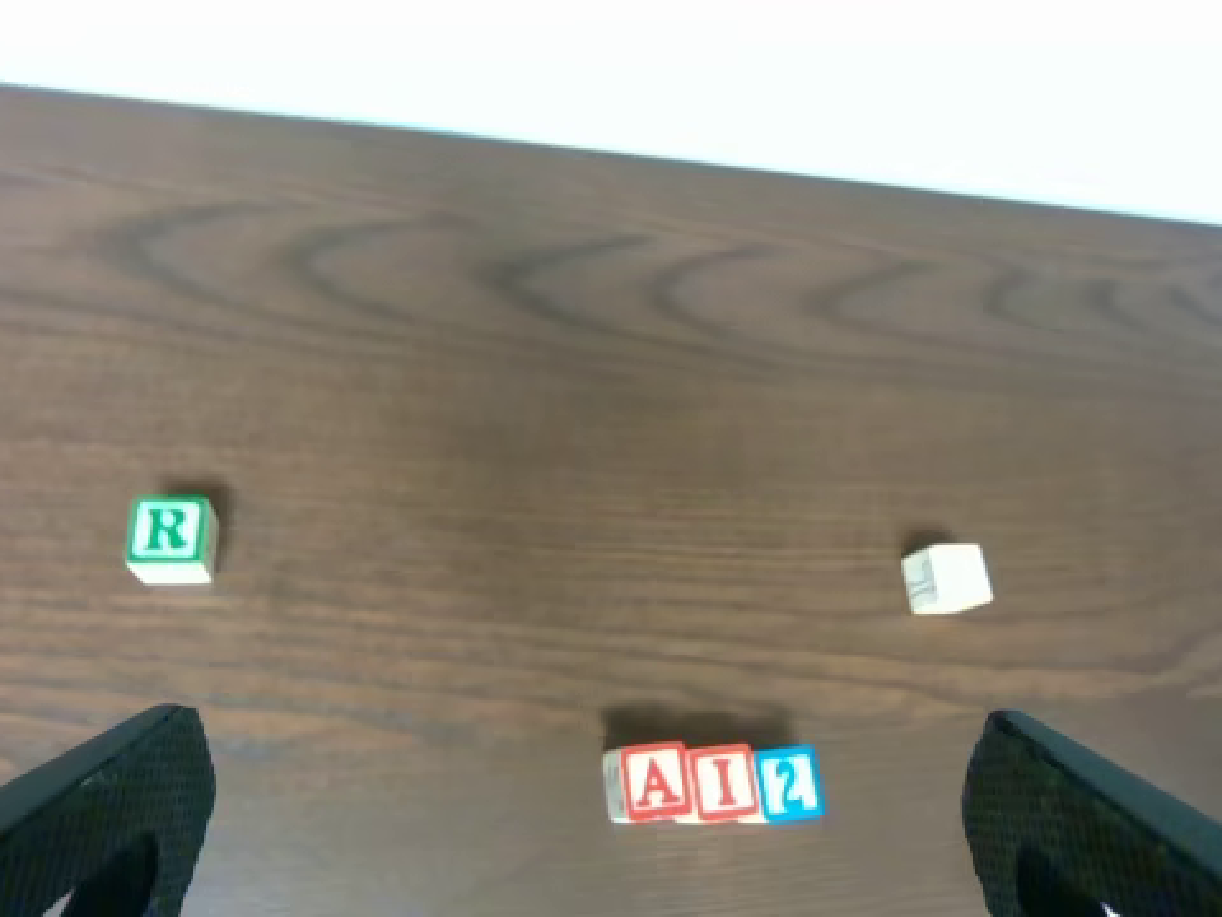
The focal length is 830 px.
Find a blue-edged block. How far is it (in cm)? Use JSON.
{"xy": [787, 765], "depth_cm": 36.6}
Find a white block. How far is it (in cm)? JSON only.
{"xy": [945, 571], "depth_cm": 42.5}
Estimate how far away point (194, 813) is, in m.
0.093
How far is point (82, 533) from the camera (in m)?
0.361
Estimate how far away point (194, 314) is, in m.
0.412
